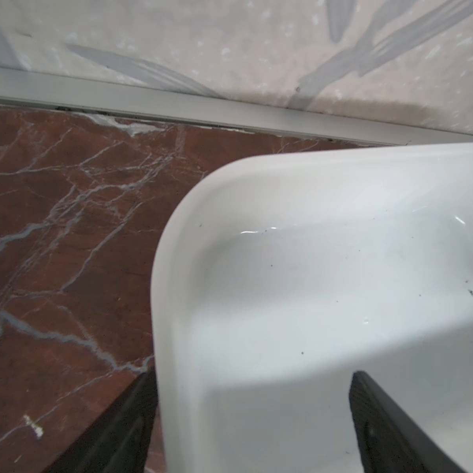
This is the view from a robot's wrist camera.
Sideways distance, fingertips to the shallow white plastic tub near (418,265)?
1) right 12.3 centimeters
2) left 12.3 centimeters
1
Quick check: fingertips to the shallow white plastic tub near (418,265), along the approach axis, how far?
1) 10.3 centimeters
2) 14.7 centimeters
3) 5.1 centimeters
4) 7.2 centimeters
1
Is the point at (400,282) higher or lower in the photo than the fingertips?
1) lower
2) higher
2
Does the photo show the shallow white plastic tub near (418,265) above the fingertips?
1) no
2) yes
2
